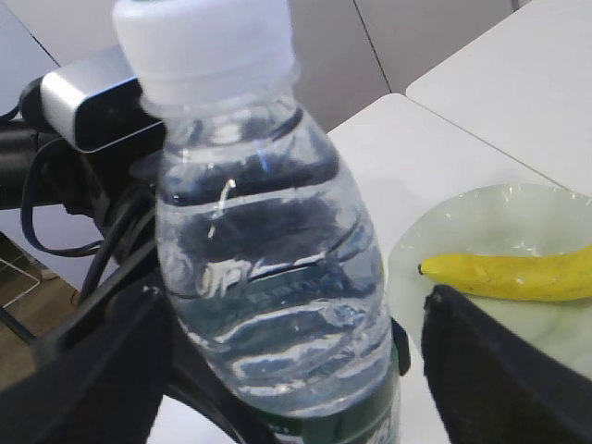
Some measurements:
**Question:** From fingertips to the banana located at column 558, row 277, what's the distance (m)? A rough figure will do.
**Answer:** 0.37 metres.

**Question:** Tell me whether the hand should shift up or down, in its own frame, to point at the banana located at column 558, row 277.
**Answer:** Down.

